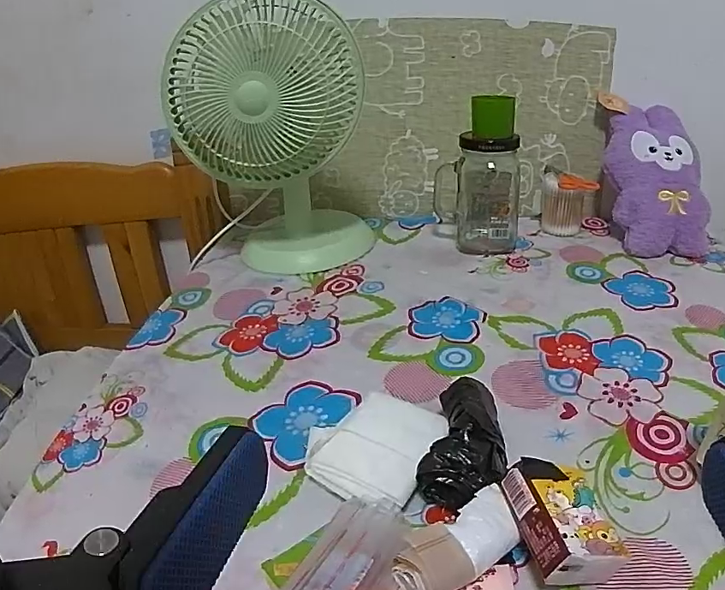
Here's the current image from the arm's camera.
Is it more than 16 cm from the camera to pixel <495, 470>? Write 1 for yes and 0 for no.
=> 1
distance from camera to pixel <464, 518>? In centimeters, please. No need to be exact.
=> 26 cm.
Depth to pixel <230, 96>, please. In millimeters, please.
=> 481 mm.
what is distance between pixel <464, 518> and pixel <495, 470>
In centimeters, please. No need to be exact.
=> 4 cm.
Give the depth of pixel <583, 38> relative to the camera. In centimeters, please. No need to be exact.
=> 61 cm.
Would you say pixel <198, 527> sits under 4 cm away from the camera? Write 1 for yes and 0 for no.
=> 0
